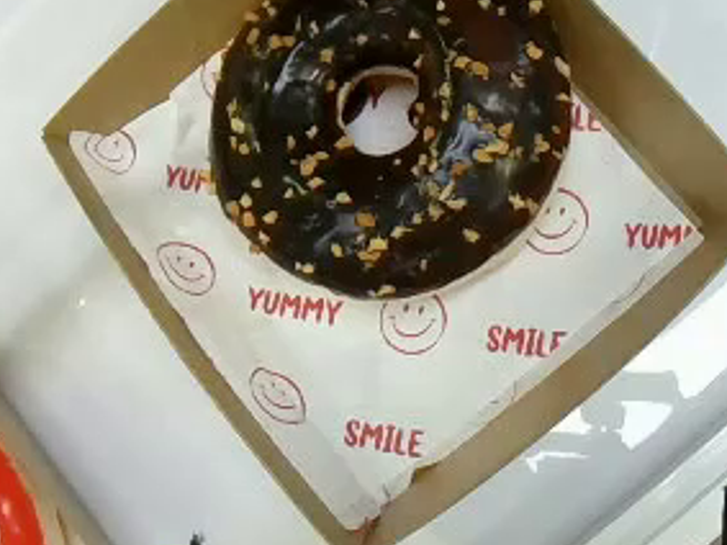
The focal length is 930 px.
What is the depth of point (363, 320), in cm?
24.7
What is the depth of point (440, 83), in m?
0.214
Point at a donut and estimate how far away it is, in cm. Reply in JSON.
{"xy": [360, 224], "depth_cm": 21.2}
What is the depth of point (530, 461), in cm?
23.4
